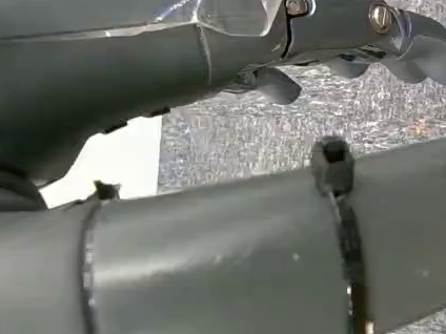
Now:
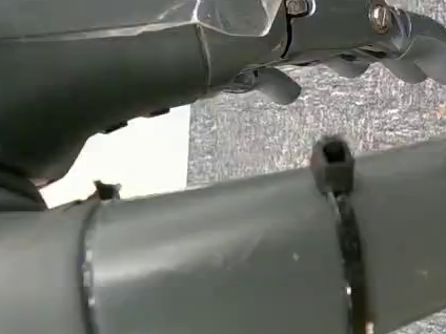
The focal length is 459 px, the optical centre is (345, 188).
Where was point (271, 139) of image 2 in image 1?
[247, 145]
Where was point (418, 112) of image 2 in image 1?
[397, 126]
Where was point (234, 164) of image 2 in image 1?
[207, 169]
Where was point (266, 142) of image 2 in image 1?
[241, 148]
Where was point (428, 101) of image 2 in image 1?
[408, 115]
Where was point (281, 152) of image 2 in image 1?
[257, 159]
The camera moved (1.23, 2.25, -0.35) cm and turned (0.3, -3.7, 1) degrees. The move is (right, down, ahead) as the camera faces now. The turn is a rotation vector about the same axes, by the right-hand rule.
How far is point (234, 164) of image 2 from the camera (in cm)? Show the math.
Same point in image 1: (207, 169)
Lens distortion: small
Without the rotation = (207, 169) rotated by (-0.3, 3.7, -1) degrees = (238, 174)
Shift in y = 174 - 164 = 10 px
Pixels from centre = 174 - 188 = -14 px
Depth = (focal length * move down - pixels from centre * move ahead) / shift = (459 * 2.25 - (-14) * (-0.35)) / 10 = (1032.75 - 4.9) / 10 = 1027.85 / 10 = 102.8 cm
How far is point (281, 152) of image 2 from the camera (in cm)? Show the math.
Same point in image 1: (257, 159)
Lens distortion: small
Without the rotation = (257, 159) rotated by (-0.3, 3.7, -1) degrees = (287, 163)
Shift in y = 163 - 152 = 11 px
Pixels from centre = 163 - 188 = -25 px
Depth = (focal length * move down - pixels from centre * move ahead) / shift = (459 * 2.25 - (-25) * (-0.35)) / 11 = (1032.75 - 8.75) / 11 = 1024 / 11 = 93.1 cm
